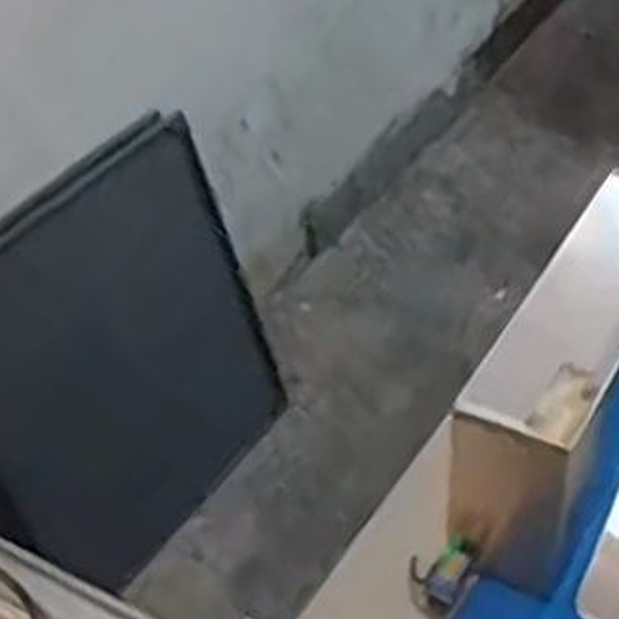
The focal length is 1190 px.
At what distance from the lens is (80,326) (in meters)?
1.59

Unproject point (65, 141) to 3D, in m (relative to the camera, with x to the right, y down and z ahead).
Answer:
(-0.323, -0.224, 1.608)

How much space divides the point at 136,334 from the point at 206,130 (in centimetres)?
37.9

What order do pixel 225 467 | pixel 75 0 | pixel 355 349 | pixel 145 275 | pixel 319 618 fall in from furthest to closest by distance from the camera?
pixel 355 349 → pixel 225 467 → pixel 145 275 → pixel 75 0 → pixel 319 618

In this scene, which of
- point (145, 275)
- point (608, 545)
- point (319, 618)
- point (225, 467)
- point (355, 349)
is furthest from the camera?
point (355, 349)

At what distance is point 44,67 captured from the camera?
1.53 m

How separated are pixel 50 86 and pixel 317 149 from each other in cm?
68.7

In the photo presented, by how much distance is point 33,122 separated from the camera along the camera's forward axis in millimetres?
1546

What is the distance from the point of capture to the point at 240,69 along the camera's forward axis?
6.134 ft

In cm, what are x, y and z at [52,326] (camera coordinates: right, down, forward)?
(-33.3, 2.2, 158.4)

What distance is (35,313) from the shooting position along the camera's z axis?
1569 mm

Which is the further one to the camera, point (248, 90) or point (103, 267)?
point (248, 90)

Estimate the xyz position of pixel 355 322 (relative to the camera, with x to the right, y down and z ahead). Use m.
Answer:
(0.092, 0.026, 2.341)

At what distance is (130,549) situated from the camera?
1753mm

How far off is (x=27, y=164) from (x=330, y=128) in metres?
0.72

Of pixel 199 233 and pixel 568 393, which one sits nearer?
pixel 568 393

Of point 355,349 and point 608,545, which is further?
point 355,349

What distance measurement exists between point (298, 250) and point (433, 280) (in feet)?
1.26

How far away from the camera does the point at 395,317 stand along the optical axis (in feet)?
7.88

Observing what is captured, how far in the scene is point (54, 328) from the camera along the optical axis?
62.47 inches

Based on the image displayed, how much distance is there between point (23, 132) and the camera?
1.54 m

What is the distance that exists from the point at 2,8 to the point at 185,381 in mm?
570

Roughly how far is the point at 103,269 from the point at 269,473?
49.0 centimetres
